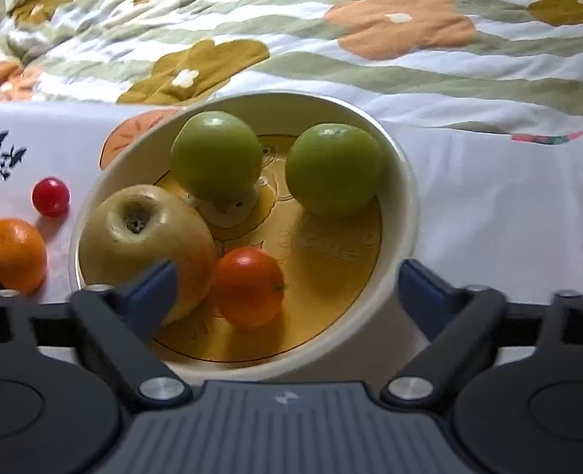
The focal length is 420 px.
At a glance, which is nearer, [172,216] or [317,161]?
[172,216]

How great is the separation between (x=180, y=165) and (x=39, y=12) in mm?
1274

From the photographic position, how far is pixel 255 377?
0.170 m

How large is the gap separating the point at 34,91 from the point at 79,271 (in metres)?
0.910

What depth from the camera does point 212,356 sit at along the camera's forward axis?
207 mm

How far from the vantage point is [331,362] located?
0.666ft

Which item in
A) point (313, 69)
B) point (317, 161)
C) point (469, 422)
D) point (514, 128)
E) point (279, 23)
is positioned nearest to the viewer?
point (469, 422)

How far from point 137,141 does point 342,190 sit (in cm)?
15.2

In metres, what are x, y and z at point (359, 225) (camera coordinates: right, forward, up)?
(0.038, 0.236, 0.006)

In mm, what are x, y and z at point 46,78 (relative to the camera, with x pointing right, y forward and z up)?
(-634, 897, 383)

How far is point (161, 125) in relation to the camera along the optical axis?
0.282 meters

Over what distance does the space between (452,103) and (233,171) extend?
1.408 ft

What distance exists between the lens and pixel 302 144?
23.0cm

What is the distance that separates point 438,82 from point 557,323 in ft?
1.933

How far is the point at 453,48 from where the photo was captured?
24.76 inches

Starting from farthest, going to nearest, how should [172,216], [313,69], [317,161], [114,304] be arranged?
[313,69] > [317,161] > [172,216] > [114,304]

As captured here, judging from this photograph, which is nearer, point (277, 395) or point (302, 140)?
point (277, 395)

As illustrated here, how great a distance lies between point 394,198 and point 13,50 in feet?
4.072

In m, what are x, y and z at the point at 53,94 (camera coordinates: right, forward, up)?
(-0.561, 0.837, 0.314)

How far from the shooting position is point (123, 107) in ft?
1.230

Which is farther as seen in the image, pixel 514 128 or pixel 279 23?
pixel 279 23

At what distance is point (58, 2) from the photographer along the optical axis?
107.3 cm

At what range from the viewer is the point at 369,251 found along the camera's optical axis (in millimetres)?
225
